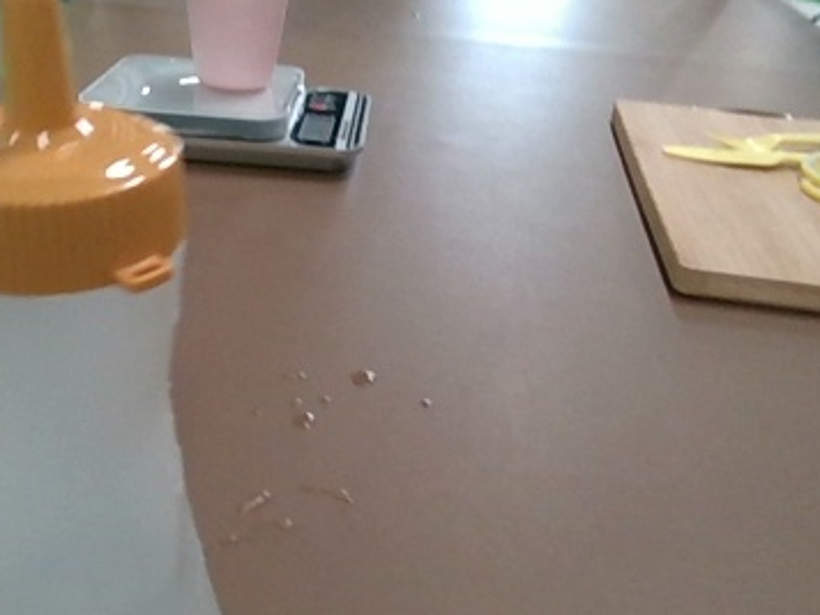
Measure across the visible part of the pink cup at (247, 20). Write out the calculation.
Actual span ≈ 6.5 cm
Endpoints: (190, 20), (284, 20)
Apparent span = 284 − 190 = 94 px
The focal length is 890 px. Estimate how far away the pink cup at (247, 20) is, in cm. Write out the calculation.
Distance = focal length × actual span / apparent span = 890 × 6.5 / 94 = 61.5 cm
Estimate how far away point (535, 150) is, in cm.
66.9
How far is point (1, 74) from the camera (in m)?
0.782
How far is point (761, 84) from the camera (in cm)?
88.3
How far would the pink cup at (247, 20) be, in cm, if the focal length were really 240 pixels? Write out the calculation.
Distance = focal length × actual span / apparent span = 240 × 6.5 / 94 = 16.6 cm
